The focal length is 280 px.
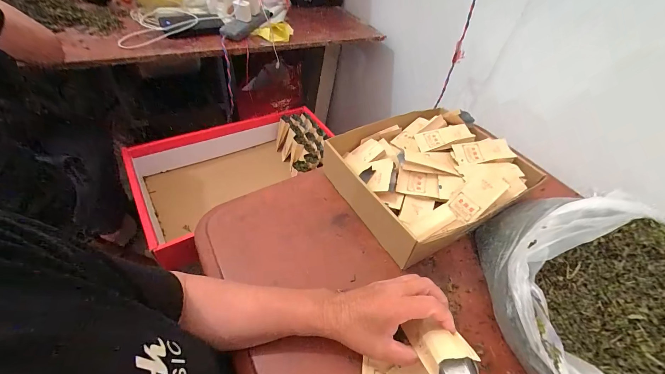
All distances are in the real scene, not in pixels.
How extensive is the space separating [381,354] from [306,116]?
0.714 metres

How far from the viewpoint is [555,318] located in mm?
344

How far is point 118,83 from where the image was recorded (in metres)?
0.808

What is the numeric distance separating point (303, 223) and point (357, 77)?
0.877m

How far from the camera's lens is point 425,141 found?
0.580 metres

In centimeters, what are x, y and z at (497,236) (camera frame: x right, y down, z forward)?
(26.1, 7.9, 44.6)

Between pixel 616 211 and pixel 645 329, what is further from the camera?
pixel 616 211

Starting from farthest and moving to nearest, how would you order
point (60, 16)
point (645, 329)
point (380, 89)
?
1. point (380, 89)
2. point (60, 16)
3. point (645, 329)

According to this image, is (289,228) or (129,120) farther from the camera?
(129,120)

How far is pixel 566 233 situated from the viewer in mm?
333

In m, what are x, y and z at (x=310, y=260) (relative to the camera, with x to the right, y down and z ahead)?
(-0.036, 0.120, 0.461)

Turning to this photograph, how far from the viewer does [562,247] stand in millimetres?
331

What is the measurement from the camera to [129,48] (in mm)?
620

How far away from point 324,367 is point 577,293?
1.058ft

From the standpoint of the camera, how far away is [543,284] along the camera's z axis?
353mm

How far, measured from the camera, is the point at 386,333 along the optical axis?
30.3cm

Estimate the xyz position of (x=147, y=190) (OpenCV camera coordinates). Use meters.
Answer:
(-0.454, 0.009, 0.689)

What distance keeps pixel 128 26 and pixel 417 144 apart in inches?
30.61

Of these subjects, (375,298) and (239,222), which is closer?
(375,298)

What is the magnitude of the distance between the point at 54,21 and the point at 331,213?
779 mm

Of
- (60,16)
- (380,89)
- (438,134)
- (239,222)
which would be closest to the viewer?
(239,222)

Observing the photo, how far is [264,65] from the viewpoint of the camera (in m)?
0.836

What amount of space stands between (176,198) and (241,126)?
26.3cm
